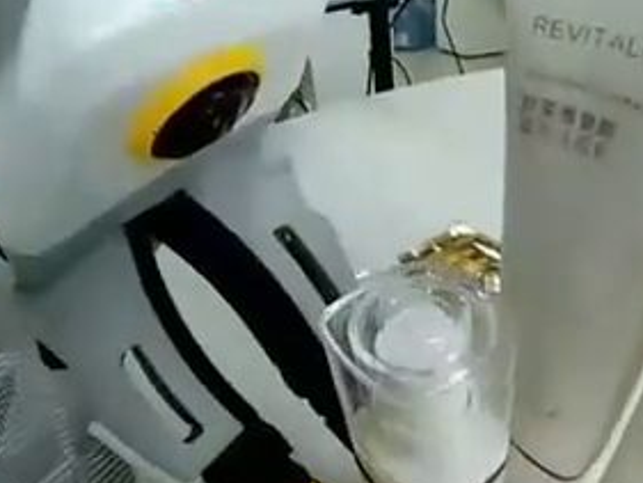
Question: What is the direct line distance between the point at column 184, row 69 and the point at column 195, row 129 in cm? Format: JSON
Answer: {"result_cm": 1.5}

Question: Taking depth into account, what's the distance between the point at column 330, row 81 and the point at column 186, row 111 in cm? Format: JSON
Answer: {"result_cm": 203.3}

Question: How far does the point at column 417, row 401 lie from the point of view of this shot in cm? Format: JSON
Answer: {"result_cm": 7.8}

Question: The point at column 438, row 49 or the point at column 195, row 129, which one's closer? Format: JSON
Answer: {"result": "point at column 195, row 129"}

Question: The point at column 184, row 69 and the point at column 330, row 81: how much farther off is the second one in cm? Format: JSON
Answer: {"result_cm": 192.9}

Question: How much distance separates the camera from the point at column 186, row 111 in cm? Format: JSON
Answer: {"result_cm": 7.4}

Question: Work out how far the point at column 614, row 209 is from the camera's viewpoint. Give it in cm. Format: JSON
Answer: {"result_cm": 8.2}

